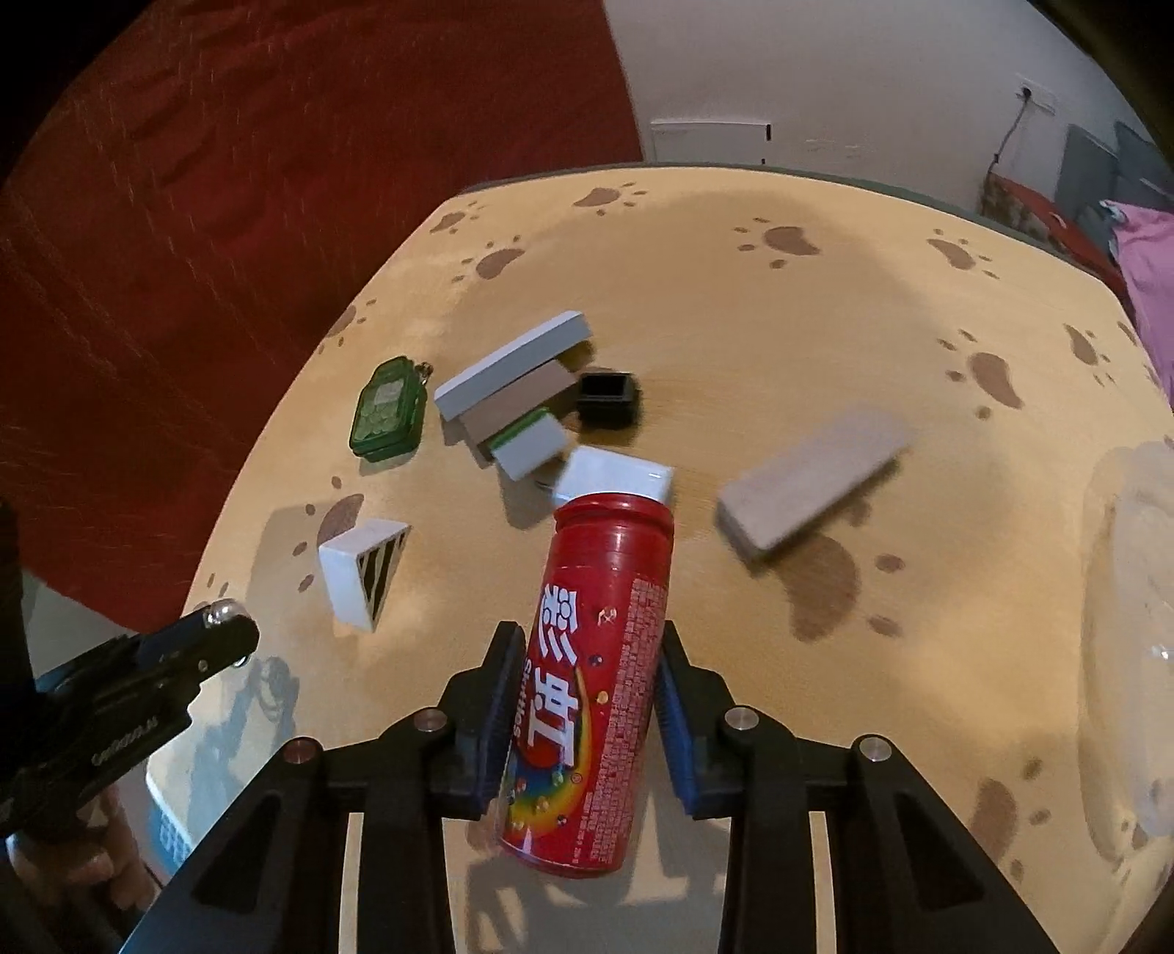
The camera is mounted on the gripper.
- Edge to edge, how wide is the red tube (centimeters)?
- around 2.9 cm
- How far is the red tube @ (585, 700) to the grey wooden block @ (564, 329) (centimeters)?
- around 18.9 cm
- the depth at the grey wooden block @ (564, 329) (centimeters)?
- around 22.0 cm
